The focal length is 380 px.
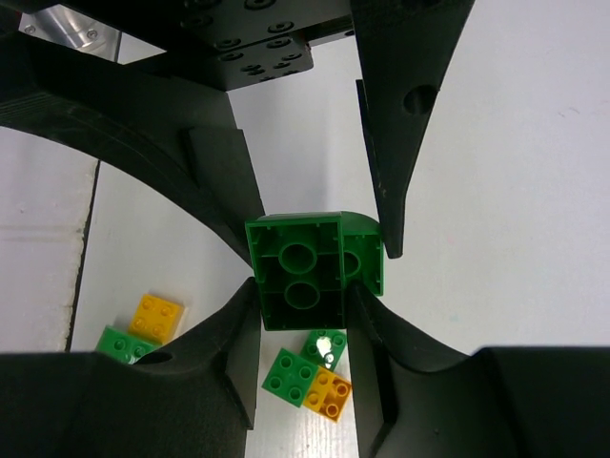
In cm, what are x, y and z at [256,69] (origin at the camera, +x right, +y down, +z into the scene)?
(-1.8, -5.6, 12.8)

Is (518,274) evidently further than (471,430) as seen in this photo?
Yes

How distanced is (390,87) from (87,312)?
326 mm

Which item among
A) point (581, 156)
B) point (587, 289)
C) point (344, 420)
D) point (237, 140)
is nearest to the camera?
point (237, 140)

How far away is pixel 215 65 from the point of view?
0.112 meters

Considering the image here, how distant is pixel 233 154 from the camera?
5.09 inches

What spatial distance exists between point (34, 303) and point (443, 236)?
1.189 ft

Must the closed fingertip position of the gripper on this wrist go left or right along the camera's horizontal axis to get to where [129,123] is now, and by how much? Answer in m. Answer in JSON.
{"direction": "left", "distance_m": 0.040}

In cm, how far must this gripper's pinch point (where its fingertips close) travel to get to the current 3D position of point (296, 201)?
20.6

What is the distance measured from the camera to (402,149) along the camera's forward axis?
104 millimetres

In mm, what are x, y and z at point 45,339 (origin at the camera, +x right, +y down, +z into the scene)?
(-219, 89, 306)

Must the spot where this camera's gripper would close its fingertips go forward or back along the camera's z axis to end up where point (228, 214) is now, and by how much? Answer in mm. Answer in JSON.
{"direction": "back", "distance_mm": 22}

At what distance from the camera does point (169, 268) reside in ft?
1.077

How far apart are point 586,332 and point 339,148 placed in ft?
0.916

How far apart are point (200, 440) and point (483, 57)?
0.452 meters

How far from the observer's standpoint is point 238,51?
0.106 meters

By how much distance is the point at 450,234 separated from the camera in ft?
1.141

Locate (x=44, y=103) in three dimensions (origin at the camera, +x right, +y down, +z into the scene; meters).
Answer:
(-0.051, -0.024, 0.071)

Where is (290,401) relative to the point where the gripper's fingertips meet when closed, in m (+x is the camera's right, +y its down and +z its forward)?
(-0.012, 0.096, 0.114)

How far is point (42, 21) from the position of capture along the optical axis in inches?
13.46

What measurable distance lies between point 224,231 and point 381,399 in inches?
3.10

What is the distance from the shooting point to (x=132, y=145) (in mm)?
93

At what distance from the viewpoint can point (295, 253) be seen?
0.134 m

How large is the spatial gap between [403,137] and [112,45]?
39.9cm

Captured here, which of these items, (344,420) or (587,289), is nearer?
(344,420)

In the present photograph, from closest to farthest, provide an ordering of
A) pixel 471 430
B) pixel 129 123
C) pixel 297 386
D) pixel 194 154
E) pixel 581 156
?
1. pixel 471 430
2. pixel 129 123
3. pixel 194 154
4. pixel 297 386
5. pixel 581 156

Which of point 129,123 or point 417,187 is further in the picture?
point 417,187
